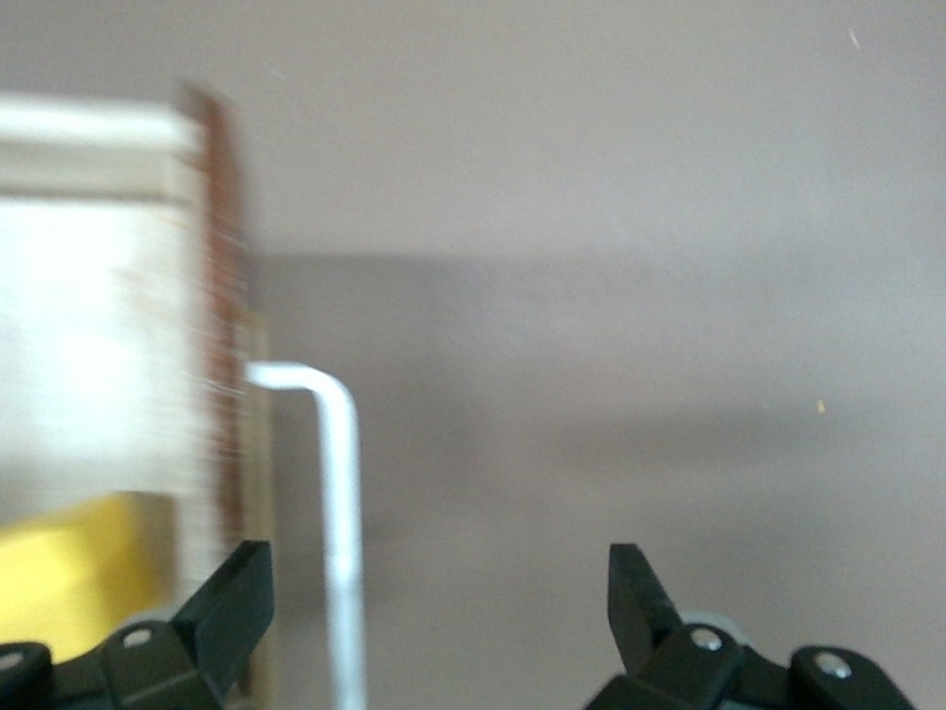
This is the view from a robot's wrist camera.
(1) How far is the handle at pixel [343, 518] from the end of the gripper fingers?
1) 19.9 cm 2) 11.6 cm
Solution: 1
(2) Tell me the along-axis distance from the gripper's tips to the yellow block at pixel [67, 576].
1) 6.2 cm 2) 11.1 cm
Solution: 1
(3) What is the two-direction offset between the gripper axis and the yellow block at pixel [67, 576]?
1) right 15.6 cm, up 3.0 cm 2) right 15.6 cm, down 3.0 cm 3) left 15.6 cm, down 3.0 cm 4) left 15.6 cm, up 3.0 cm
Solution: 3
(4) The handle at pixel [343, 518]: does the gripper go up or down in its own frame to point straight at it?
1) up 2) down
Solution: 2
